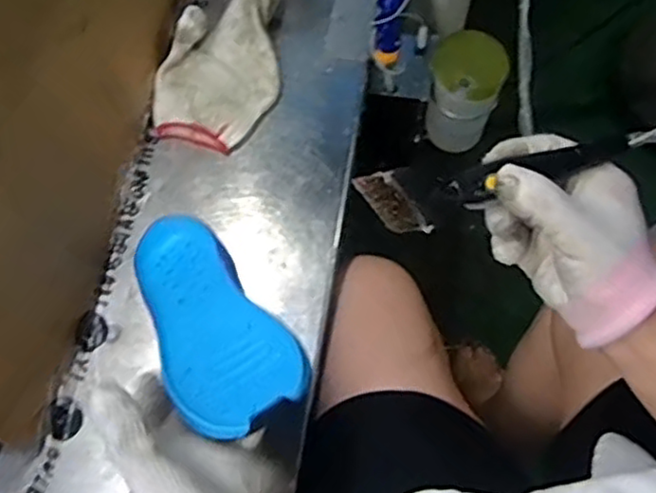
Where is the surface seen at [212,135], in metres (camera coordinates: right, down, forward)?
(-0.106, -0.103, 0.648)

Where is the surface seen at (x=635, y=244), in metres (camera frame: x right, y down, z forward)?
(0.159, -0.001, 0.364)

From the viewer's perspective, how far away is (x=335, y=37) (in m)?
0.699

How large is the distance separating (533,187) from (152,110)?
0.418 metres

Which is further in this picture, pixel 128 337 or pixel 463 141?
pixel 463 141

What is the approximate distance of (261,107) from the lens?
0.654 m

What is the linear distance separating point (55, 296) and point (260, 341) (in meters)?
0.171

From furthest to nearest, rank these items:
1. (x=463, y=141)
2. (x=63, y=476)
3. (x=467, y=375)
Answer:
1. (x=467, y=375)
2. (x=463, y=141)
3. (x=63, y=476)

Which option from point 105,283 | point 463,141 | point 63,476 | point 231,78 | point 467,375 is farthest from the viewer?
point 467,375

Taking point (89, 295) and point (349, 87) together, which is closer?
point (89, 295)

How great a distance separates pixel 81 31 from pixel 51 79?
0.053 metres

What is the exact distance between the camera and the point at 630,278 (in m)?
0.360

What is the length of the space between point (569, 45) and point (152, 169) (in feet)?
3.309

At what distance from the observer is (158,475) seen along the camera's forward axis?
40.8cm

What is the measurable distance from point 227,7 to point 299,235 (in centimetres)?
24.8

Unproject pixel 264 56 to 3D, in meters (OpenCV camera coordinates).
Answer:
(-0.060, -0.179, 0.664)

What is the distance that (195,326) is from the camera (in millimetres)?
529

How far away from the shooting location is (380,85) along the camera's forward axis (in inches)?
29.33

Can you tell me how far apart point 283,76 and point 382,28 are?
0.341ft

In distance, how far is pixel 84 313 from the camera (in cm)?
59.0

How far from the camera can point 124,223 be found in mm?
627

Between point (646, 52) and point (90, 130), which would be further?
point (646, 52)

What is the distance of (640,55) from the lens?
1394 mm
